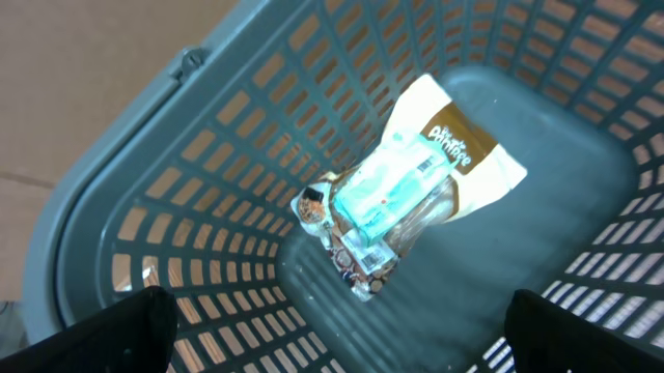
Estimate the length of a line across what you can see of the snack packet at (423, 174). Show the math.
Real span: about 21.2 cm
Opposite edges: (333, 261), (474, 125)
Apparent span = sqrt((474 - 333)^2 + (261 - 125)^2) = 196 px
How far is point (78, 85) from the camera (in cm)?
28.5
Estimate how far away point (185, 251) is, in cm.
27.8
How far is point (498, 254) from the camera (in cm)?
34.5
